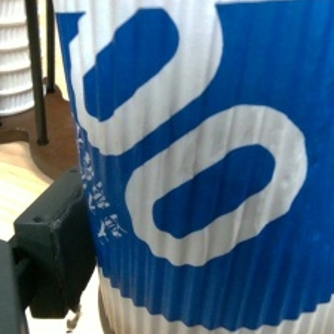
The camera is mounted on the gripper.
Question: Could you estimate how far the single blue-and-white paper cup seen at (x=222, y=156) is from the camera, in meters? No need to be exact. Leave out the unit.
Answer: 0.05

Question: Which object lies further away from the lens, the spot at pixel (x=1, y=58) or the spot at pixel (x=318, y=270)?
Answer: spot at pixel (x=1, y=58)

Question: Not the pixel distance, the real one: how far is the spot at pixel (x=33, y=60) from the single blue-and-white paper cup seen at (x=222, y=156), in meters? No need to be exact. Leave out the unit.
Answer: 0.17

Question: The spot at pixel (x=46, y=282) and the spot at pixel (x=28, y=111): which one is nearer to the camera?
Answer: spot at pixel (x=46, y=282)

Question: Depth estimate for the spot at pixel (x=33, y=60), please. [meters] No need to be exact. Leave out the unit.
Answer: 0.19

